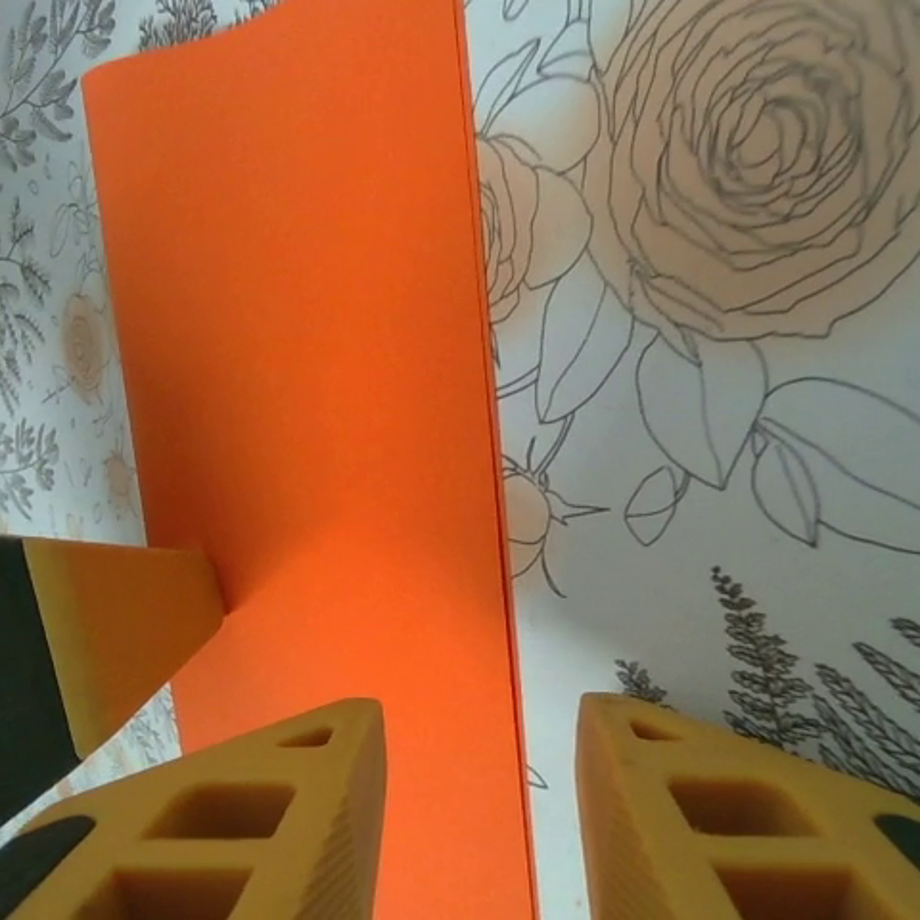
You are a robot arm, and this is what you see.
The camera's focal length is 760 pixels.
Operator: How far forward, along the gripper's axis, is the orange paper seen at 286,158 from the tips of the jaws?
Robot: 6.5 centimeters
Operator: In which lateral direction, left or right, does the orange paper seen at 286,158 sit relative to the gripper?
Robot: Left
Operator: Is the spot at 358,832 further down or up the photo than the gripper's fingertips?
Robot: Down
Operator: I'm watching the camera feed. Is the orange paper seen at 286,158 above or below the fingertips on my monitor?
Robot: Above
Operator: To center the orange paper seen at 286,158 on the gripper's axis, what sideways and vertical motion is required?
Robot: 3.2 centimeters to the left, 6.2 centimeters up
